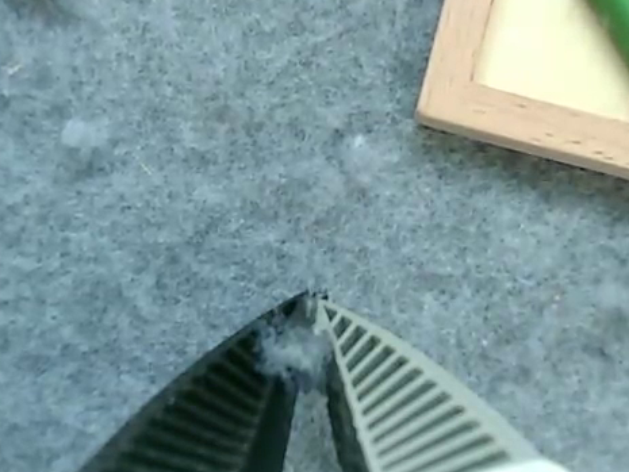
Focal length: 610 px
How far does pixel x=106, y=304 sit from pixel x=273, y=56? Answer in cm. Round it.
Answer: Around 7 cm.
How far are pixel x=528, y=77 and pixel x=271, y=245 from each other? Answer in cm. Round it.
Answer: It's about 7 cm.
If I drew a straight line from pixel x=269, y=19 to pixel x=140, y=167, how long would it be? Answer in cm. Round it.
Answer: I get 4 cm.
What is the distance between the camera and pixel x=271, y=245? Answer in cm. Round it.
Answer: Looks like 13 cm.
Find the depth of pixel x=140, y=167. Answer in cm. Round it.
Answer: It's about 14 cm away.
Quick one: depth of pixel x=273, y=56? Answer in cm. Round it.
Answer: Maybe 14 cm.
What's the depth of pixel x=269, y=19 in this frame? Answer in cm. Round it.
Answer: It's 14 cm away.
